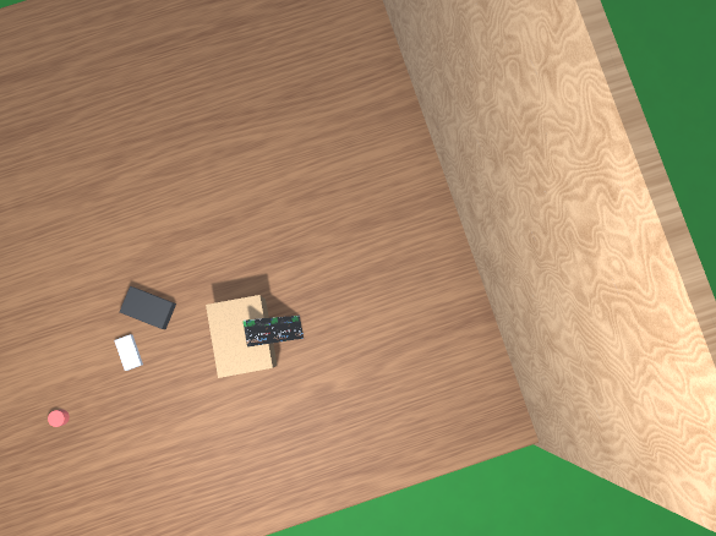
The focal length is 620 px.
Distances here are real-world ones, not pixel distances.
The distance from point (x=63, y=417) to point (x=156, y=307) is 24.3 cm.
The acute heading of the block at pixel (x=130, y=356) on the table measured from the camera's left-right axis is 69°.
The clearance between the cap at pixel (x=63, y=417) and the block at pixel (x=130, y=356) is 12.4 cm.
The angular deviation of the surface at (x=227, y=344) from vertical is 90°.
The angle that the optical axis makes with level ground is 82°.
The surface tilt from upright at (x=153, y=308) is 90°.
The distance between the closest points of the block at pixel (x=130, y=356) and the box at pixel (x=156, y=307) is 2.9 cm.
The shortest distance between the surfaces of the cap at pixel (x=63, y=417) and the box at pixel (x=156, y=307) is 19.4 cm.
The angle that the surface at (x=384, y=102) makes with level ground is 0°.
